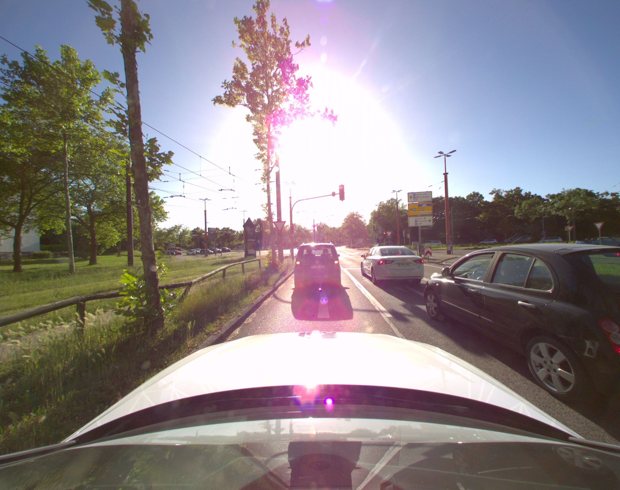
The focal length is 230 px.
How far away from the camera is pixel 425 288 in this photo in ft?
16.7

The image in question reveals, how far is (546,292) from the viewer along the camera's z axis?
97.7 inches

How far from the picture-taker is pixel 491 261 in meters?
3.34

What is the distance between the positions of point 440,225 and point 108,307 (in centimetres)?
7087

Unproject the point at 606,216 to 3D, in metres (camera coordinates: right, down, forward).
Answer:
(63.52, -5.89, 50.43)

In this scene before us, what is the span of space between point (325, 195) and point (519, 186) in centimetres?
6943

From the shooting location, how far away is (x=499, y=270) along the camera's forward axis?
130 inches

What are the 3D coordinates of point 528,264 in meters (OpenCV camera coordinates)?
(2.57, 0.24, 2.78)

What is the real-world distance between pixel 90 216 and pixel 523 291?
122 feet

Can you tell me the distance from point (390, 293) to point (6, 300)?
1153cm

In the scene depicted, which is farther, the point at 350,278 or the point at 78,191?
the point at 78,191

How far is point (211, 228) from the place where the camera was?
54596mm

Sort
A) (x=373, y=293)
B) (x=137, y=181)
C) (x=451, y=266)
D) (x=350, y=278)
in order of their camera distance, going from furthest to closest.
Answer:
(x=350, y=278) → (x=373, y=293) → (x=451, y=266) → (x=137, y=181)

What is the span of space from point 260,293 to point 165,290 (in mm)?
3207

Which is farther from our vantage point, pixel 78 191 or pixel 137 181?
pixel 78 191

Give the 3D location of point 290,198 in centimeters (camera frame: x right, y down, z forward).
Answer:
(-414, -770, 4029)

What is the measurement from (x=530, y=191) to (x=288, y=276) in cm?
7277

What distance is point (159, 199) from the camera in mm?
29335

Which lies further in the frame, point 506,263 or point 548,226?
point 548,226

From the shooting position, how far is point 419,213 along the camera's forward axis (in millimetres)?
22108

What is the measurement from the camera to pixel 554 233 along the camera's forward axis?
54.7 metres

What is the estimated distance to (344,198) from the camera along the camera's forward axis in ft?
55.5

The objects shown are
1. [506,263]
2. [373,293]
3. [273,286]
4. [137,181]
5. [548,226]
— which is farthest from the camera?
[548,226]
